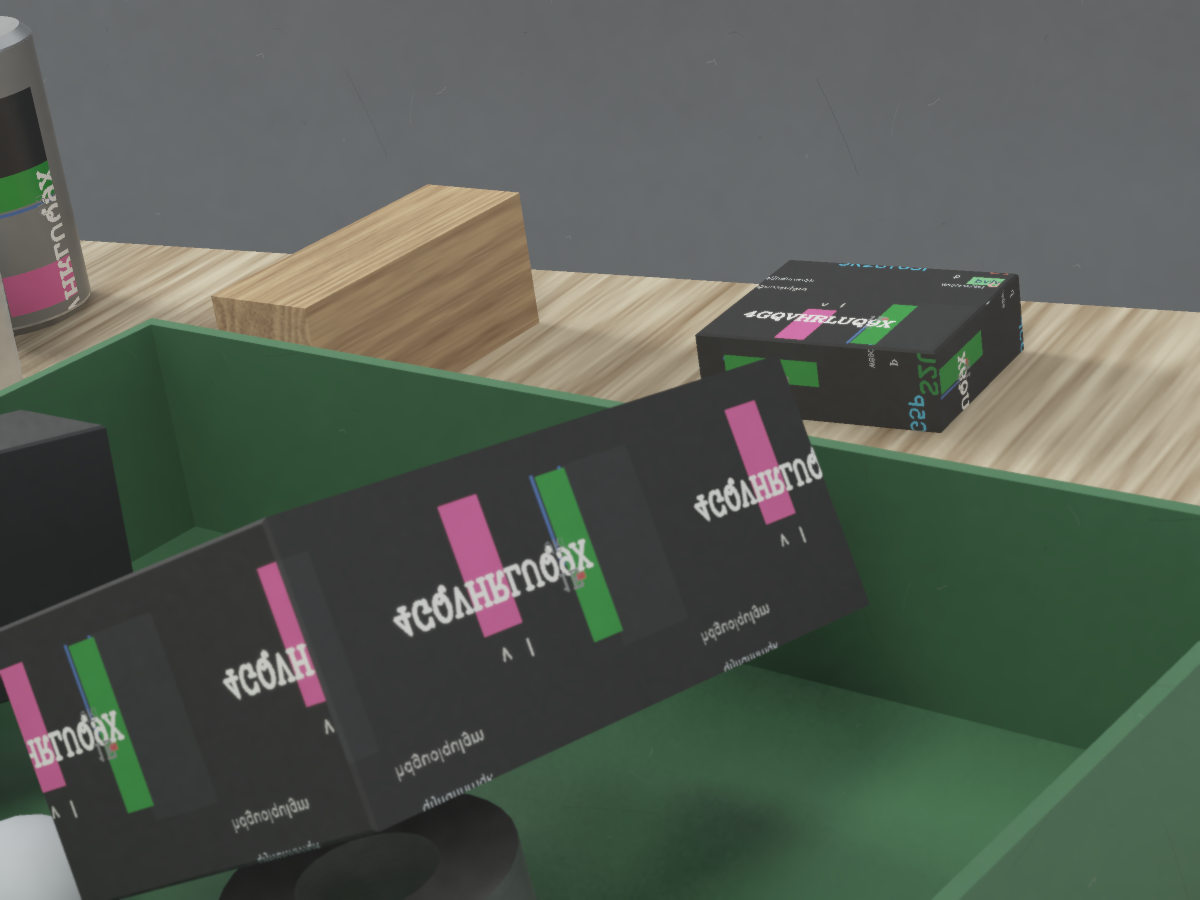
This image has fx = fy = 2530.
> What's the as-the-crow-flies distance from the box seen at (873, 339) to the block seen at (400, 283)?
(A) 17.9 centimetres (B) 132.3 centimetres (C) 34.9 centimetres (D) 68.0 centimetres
A
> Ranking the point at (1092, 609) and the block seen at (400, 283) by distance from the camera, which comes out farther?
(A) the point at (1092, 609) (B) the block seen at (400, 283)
B
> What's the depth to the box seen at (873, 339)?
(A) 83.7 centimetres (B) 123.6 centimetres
A
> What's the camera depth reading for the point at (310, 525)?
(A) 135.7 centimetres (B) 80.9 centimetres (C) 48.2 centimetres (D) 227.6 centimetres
C
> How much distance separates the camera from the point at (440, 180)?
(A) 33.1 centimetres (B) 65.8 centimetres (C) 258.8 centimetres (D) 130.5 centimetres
D
